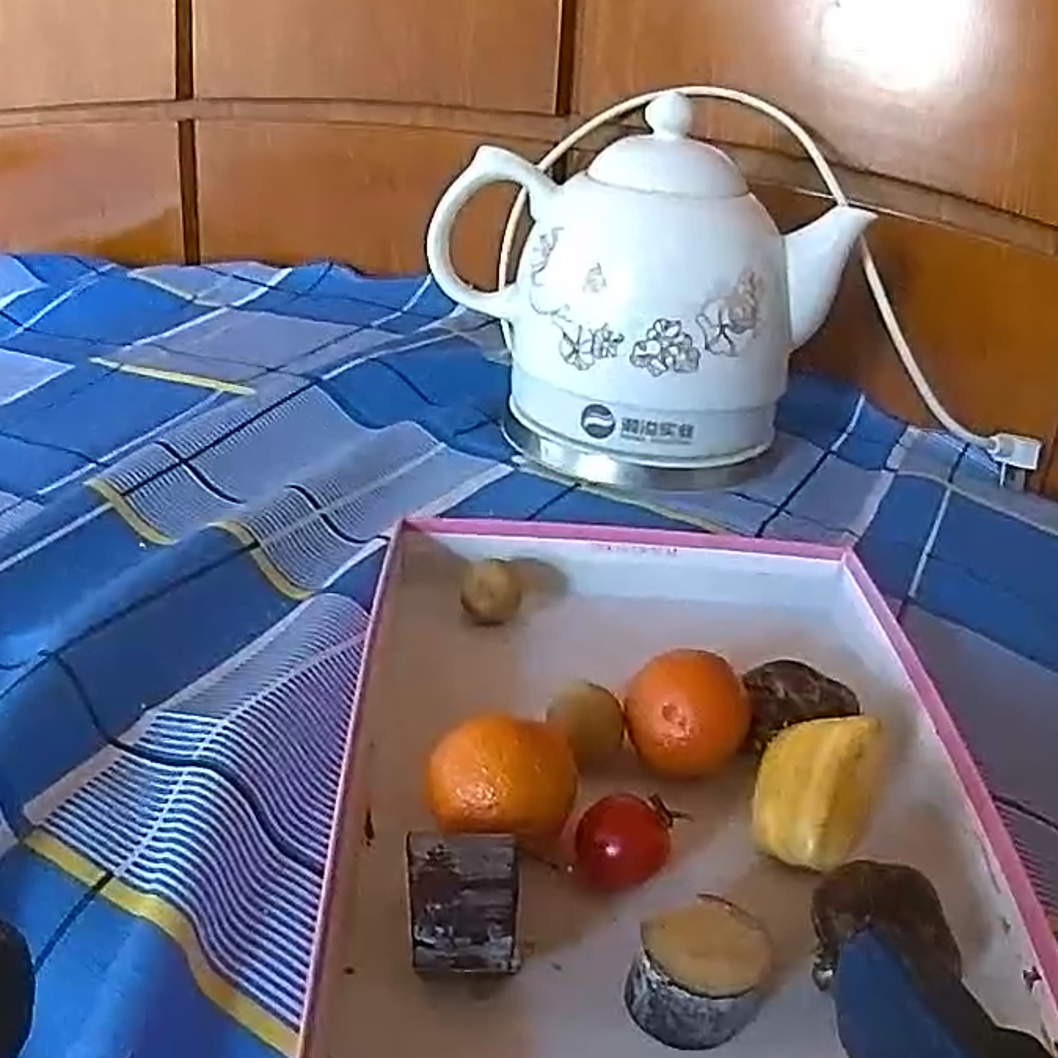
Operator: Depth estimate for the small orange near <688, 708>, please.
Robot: approx. 283 mm
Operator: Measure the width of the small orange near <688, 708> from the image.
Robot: approx. 39 mm
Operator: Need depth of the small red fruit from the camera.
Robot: approx. 251 mm
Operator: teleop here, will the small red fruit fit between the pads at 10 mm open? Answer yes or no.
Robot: no
